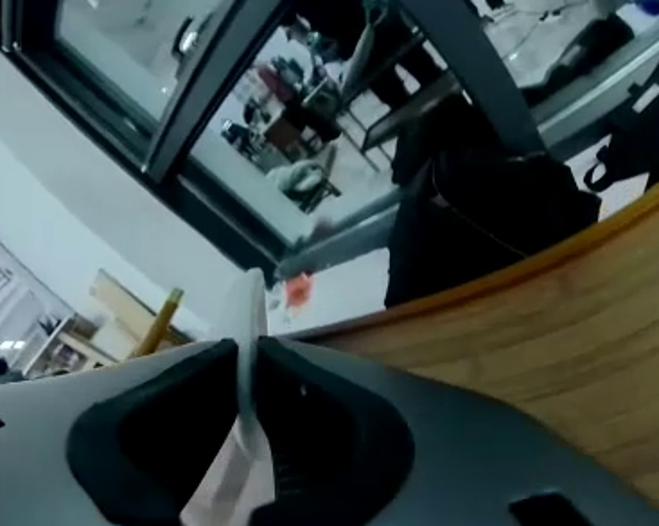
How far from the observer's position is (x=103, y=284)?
96.4 centimetres

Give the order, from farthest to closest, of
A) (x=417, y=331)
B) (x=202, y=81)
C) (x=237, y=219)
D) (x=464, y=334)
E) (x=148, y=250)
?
(x=237, y=219)
(x=148, y=250)
(x=202, y=81)
(x=417, y=331)
(x=464, y=334)

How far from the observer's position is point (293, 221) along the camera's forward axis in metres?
1.285

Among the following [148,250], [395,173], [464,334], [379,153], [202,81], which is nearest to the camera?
[464,334]

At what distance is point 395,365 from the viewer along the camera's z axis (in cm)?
25.3

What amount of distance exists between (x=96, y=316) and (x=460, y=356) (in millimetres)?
2498

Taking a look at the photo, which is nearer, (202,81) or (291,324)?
(202,81)

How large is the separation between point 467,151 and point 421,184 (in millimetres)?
117

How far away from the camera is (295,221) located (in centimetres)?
129.3

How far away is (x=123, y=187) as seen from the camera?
70.2cm

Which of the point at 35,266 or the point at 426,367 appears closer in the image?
the point at 426,367

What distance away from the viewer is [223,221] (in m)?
0.977

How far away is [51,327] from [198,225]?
5.764 metres

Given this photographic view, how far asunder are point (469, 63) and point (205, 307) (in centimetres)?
95.2

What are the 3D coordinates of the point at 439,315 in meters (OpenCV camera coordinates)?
(0.097, 0.047, 0.249)

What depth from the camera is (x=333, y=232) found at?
3.276 ft

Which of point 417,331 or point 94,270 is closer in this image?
point 417,331

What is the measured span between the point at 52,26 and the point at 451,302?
4.627 feet

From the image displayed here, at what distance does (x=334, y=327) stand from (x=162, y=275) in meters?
0.698

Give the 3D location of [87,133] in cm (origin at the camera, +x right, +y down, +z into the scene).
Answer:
(-81.6, -42.8, 61.0)

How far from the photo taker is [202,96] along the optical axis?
525 millimetres

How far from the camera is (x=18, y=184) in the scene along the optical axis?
53.3 centimetres

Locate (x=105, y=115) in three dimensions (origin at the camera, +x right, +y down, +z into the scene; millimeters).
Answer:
(-754, -496, 625)
